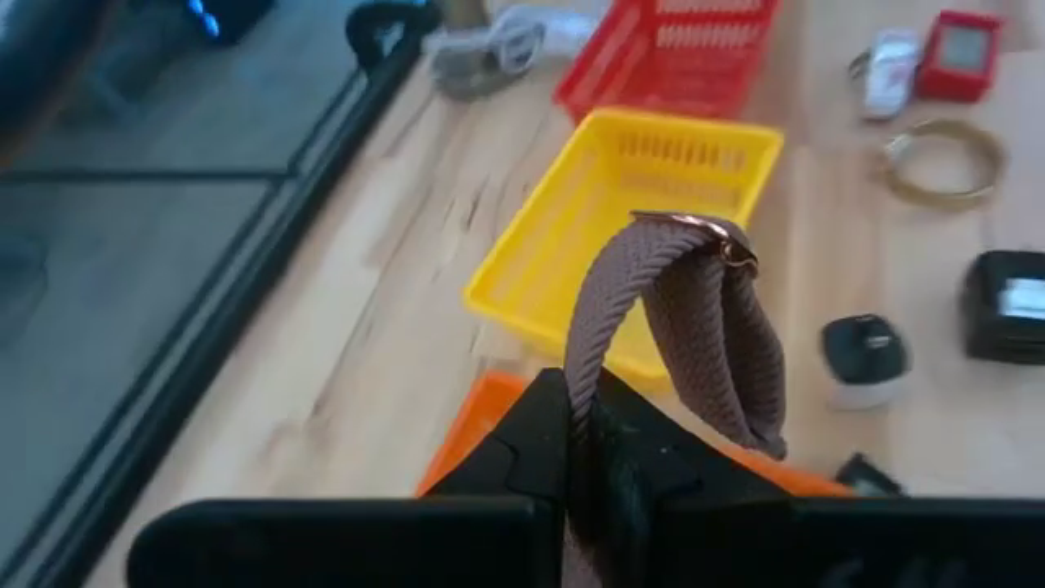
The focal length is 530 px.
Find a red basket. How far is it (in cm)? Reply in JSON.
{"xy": [670, 57], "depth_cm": 41.5}
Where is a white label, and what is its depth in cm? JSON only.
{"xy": [1021, 304], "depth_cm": 21.2}
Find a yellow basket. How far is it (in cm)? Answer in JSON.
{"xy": [644, 160], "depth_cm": 31.4}
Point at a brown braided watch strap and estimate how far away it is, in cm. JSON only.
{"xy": [730, 397], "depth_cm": 11.7}
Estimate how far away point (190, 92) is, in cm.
300.3
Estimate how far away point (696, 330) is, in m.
0.111
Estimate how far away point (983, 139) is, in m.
0.285
